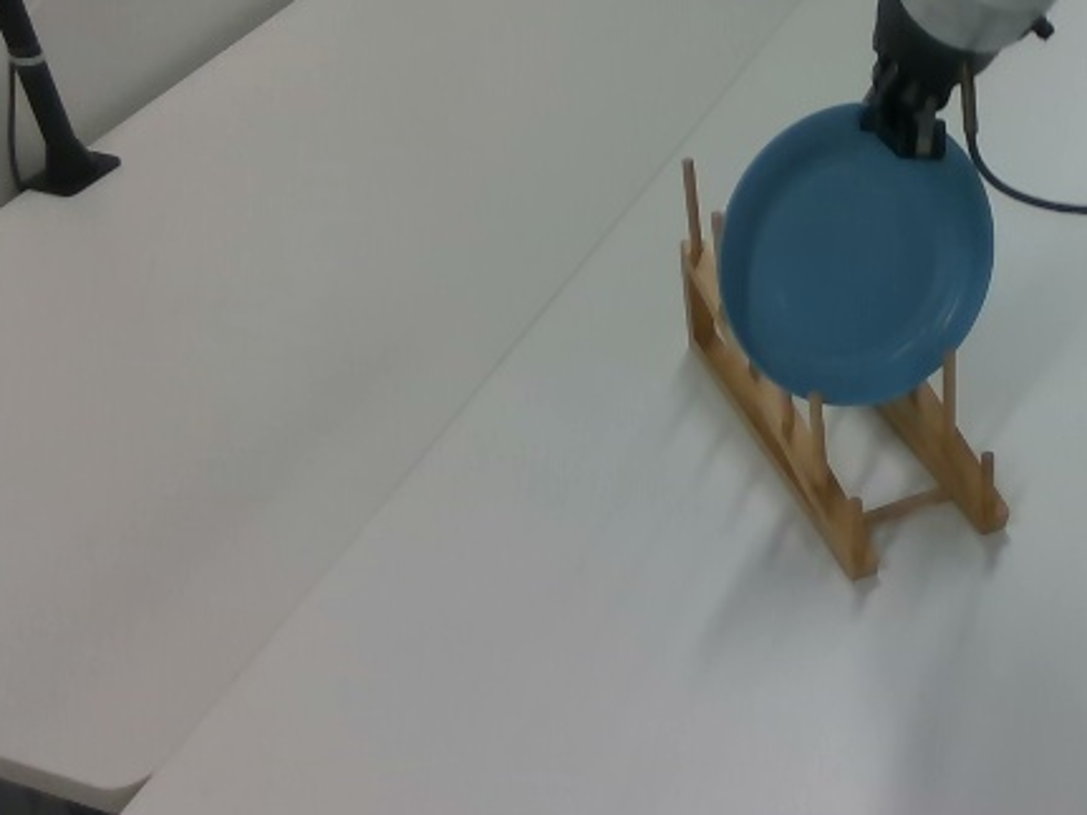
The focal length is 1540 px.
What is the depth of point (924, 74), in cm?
85.4
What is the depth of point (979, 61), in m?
0.842
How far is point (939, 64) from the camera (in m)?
0.840
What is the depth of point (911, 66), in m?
0.852
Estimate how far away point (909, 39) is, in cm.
83.3
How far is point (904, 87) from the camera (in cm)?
89.5
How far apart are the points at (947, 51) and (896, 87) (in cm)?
8.9
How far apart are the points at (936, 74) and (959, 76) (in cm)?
1.4
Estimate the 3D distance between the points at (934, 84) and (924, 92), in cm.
1.0
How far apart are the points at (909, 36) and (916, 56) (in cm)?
1.4
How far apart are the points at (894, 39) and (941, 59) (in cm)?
3.0
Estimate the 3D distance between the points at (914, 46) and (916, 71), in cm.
2.2
